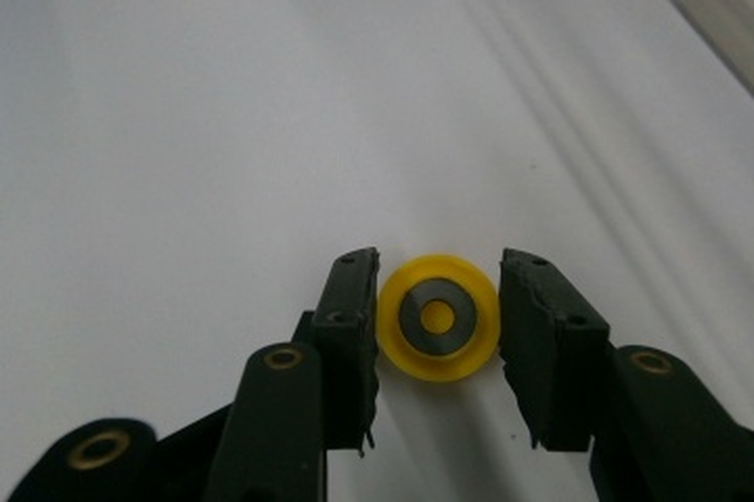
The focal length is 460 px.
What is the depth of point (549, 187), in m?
0.127
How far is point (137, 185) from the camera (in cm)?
13.3
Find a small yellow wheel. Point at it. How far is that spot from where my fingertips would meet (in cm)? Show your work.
Where the fingertips would meet: pixel (429, 277), depth ≈ 11.2 cm
Small yellow wheel: pixel (438, 298), depth ≈ 9.0 cm
Forward = object depth - fingertip depth = 9.0 - 11.2 = -2.2 cm
Right of the fingertips ≈ 0.0 cm
Down from the fingertips ≈ 0.3 cm
Distance = √(forward² + right² + down²) = √((-2.2)² + 0.0² + 0.3²) = 2.2 cm
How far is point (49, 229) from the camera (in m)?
0.129
